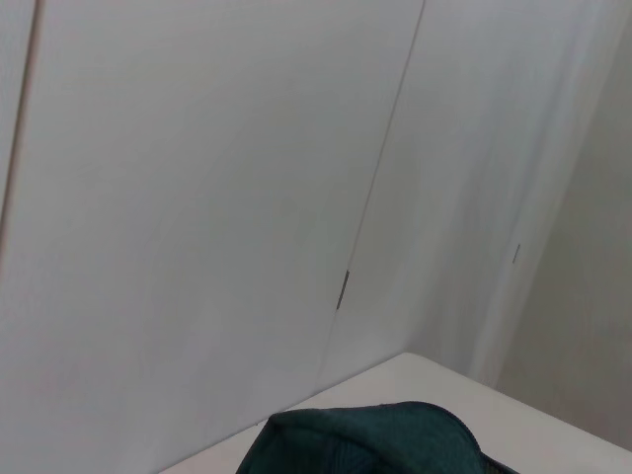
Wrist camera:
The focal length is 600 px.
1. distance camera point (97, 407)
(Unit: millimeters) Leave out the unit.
372
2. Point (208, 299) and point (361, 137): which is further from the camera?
point (361, 137)
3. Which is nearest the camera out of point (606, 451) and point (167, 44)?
point (167, 44)
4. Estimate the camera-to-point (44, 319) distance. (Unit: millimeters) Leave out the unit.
316
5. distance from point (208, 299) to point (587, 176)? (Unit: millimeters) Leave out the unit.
1303
